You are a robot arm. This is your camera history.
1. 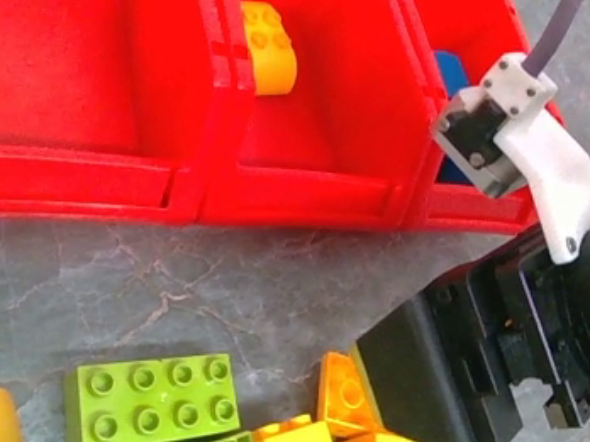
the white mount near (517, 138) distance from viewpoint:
0.238 metres.
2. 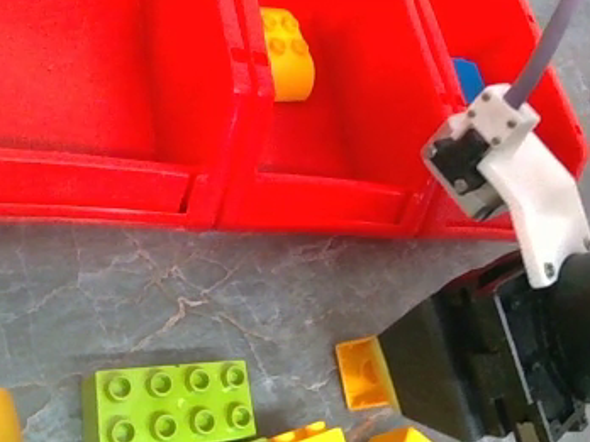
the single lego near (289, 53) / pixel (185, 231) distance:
0.124 metres.
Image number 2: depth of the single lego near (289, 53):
0.376 metres.
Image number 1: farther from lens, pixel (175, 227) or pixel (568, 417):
Pixel (175, 227).
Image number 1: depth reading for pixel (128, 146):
0.323 metres.
